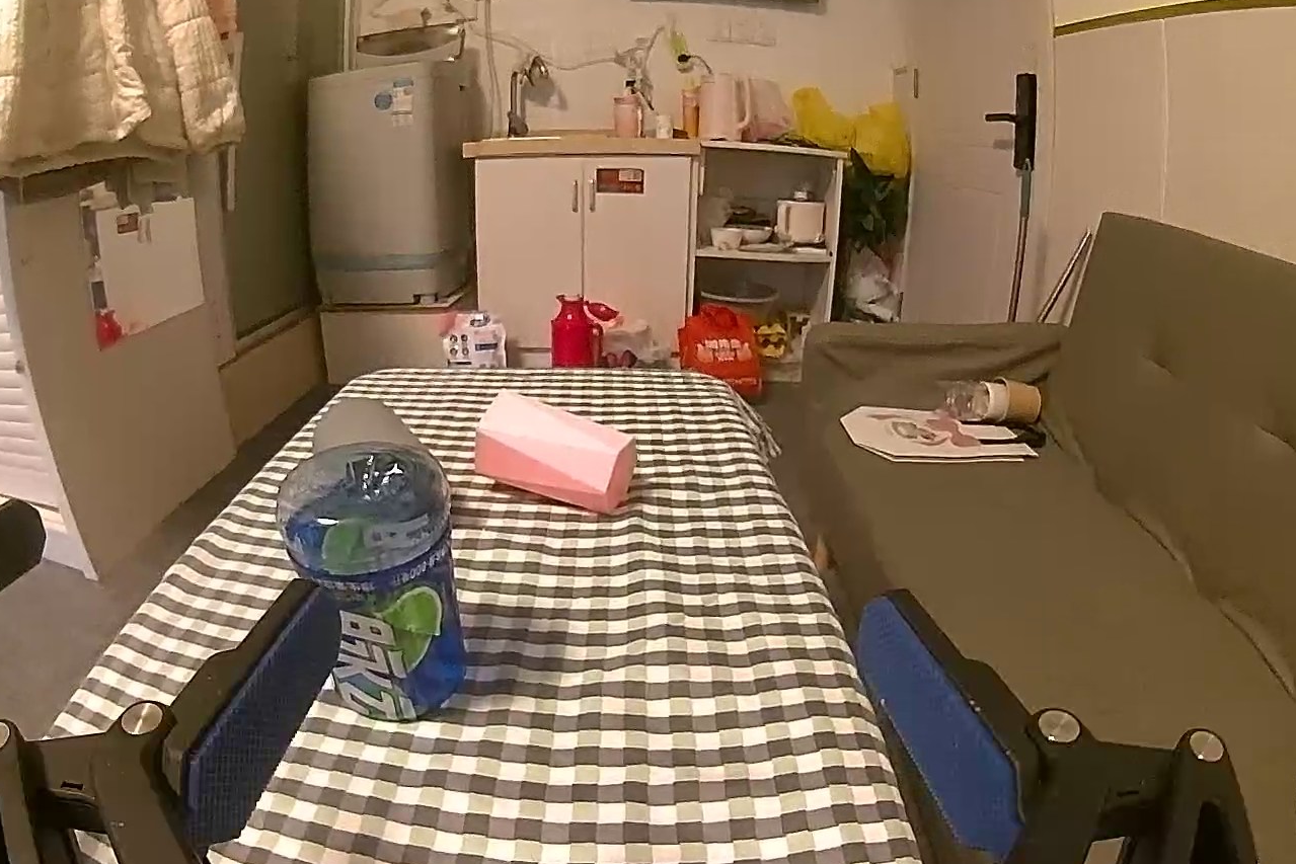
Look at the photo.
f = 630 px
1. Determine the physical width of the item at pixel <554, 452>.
5.8 cm
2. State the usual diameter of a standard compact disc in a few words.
About 12 centimetres
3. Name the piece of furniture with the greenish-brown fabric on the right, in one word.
Sofa
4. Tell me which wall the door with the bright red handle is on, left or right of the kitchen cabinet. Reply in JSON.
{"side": "right", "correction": "The door's handle is black, not bright red."}
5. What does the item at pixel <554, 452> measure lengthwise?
10.7 cm
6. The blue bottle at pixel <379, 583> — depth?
21.4 cm
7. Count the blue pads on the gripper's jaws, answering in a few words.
Two blue pads
